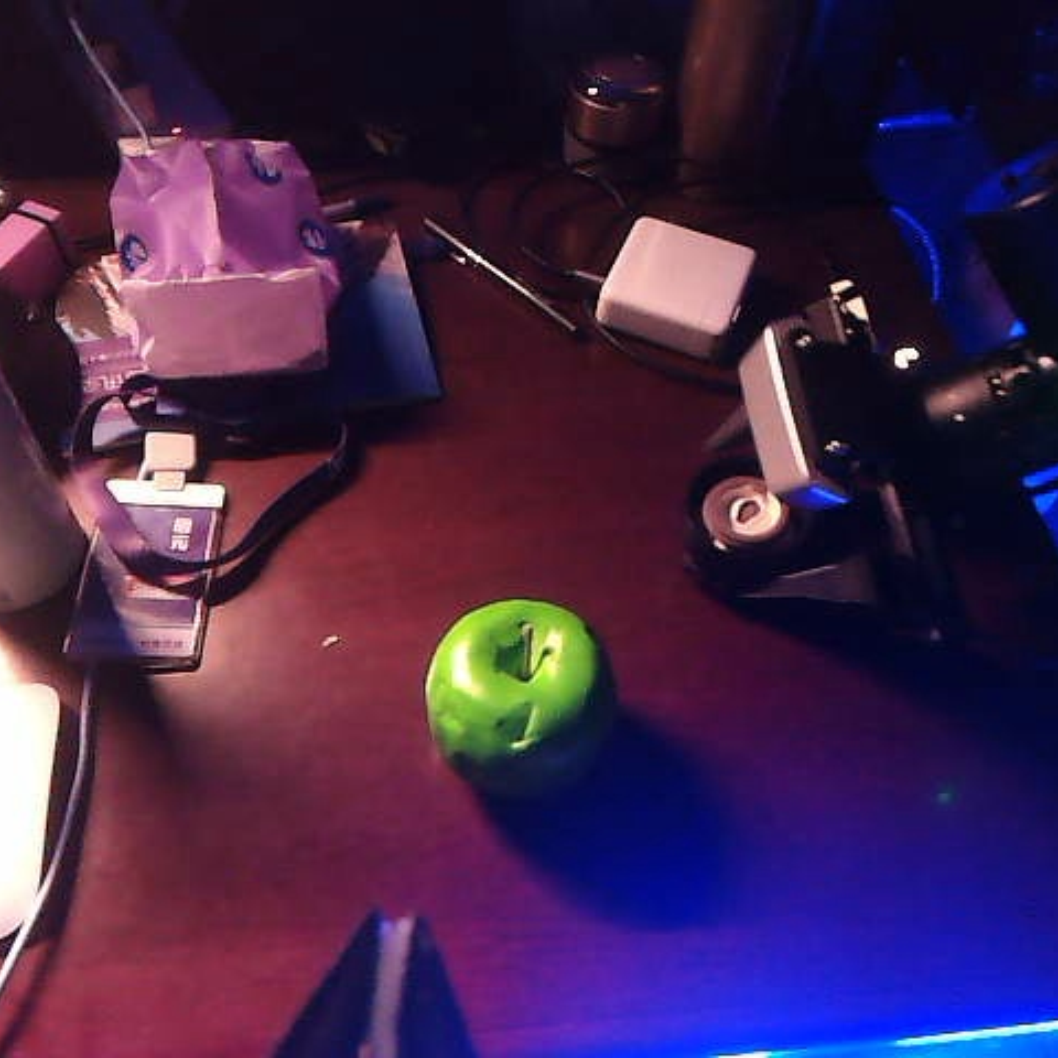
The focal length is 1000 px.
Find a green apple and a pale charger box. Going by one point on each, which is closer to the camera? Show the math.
Green apple: at (521, 695), depth ≈ 39.5 cm
Pale charger box: at (675, 285), depth ≈ 59.4 cm
Comparison: 39.5 < 59.4
Closer: green apple
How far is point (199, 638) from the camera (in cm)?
48.2
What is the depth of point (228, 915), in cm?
41.1
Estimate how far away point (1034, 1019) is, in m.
0.395
